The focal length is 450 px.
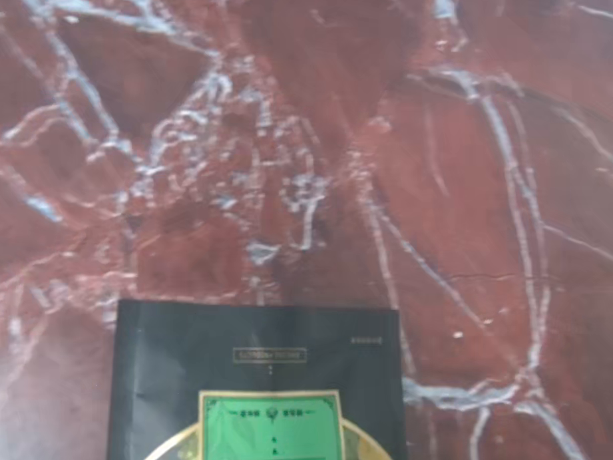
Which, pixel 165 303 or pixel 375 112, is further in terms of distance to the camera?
pixel 375 112

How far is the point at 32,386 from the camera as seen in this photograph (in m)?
0.098

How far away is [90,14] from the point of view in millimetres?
134

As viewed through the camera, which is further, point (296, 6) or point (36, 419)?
point (296, 6)

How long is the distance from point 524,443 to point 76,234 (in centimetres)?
14.2

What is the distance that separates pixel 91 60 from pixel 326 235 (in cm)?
8.5

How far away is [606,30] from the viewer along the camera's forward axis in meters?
0.222

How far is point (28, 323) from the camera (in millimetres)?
102

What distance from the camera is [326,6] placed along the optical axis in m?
0.168

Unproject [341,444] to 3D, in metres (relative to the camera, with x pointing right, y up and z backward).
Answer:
(0.009, -0.052, -0.115)

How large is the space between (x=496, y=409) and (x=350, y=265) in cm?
6.1

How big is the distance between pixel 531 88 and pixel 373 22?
0.228 feet

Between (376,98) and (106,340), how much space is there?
115mm

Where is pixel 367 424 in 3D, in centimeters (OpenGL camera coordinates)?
(1.6, -5.0, -12.1)

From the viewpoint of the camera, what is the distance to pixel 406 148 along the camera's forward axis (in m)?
0.161

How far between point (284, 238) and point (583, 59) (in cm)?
16.1

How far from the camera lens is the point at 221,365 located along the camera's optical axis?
0.368 feet

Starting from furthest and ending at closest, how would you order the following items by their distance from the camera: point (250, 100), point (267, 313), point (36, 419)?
point (250, 100)
point (267, 313)
point (36, 419)

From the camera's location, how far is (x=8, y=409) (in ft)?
0.312

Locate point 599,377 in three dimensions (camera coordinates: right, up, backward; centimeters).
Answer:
(9.7, -4.7, -15.8)

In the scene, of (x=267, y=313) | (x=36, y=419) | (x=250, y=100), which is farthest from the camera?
(x=250, y=100)

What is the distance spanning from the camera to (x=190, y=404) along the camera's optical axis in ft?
0.345

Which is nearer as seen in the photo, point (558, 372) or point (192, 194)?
point (192, 194)
